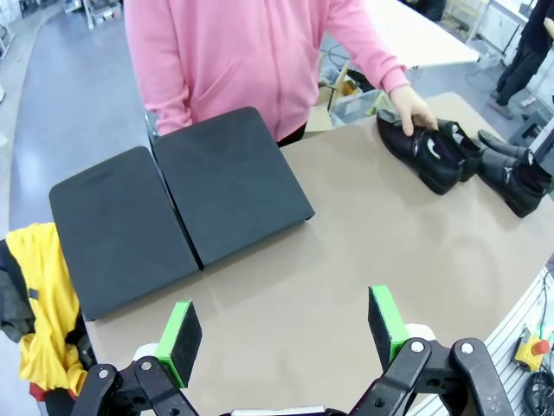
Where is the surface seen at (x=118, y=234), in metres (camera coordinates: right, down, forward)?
(-0.268, 0.035, 0.476)

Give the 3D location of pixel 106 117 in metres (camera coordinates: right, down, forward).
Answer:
(-1.308, -0.728, 2.069)

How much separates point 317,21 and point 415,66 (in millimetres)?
554

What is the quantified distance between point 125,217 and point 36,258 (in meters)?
0.454

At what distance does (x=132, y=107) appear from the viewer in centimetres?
213.2

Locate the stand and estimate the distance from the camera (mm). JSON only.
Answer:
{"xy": [174, 209], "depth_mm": 521}

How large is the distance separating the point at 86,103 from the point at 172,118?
2.220 metres

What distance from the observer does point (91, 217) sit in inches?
18.64

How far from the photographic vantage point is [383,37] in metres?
0.618

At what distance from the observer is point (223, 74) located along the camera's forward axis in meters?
0.562

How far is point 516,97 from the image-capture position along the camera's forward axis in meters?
2.559

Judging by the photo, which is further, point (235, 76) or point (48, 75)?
point (48, 75)

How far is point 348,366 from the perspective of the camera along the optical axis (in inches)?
18.73

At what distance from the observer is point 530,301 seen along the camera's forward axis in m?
0.664

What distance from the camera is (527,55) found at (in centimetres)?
187.1

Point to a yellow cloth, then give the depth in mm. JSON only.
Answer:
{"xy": [43, 295], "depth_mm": 669}

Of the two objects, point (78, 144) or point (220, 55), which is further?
point (78, 144)

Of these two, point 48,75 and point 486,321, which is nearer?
point 486,321

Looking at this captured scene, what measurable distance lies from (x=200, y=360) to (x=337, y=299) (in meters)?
0.257
